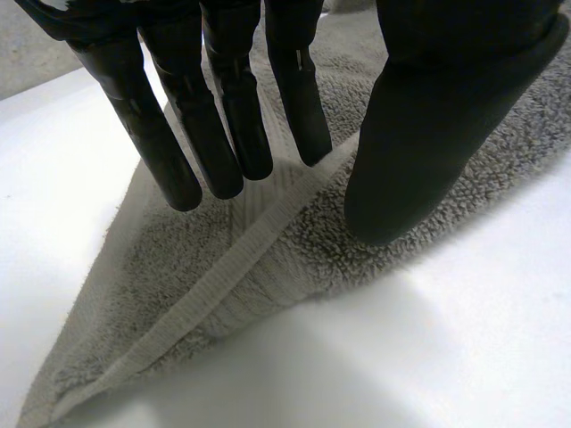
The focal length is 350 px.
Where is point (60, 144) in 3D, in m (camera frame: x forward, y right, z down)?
(0.306, -0.199, -0.064)

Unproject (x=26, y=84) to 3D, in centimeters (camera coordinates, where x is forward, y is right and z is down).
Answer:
(52.2, -39.1, -20.0)

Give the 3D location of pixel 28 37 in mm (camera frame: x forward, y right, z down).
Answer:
(504, -374, -261)

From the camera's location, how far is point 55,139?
318mm

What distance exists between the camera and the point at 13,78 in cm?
51.1

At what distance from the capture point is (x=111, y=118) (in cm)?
32.5

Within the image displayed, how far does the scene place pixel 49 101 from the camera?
431mm

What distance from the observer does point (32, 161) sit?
28.9cm

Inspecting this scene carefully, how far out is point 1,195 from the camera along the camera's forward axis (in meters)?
0.250

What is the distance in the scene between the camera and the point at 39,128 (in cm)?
35.3

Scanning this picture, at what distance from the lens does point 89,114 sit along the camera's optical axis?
13.84 inches

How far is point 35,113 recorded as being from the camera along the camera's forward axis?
402 millimetres
